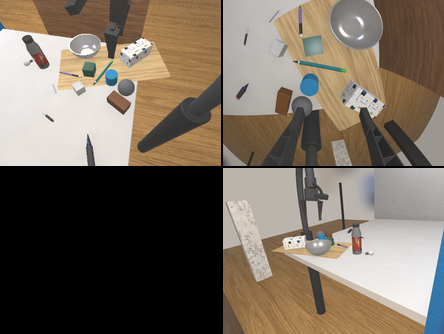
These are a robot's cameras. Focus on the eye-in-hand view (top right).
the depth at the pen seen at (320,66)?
Approximately 23.6 centimeters.
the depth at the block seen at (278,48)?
Approximately 18.1 centimeters.
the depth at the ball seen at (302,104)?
Approximately 22.3 centimeters.
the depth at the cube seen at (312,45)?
Approximately 18.8 centimeters.
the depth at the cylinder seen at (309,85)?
Approximately 21.3 centimeters.
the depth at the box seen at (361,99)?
Approximately 23.5 centimeters.
